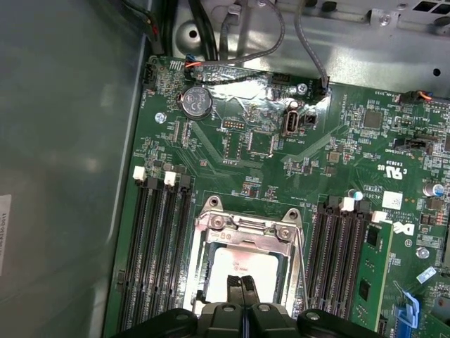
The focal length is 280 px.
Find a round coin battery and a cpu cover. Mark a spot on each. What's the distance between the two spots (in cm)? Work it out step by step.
Round coin battery: pixel (197, 102), depth ≈ 19.0 cm
Cpu cover: pixel (246, 236), depth ≈ 18.7 cm
Offset across the image ≈ 9.6 cm
Depth offset = 19.0 - 18.7 = 0.3 cm
Total distance = √(offset across the image² + depth offset²) = √(9.6² + 0.3²) = 9.6 cm
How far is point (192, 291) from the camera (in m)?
0.191
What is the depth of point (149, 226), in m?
0.192
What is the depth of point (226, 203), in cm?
19.4
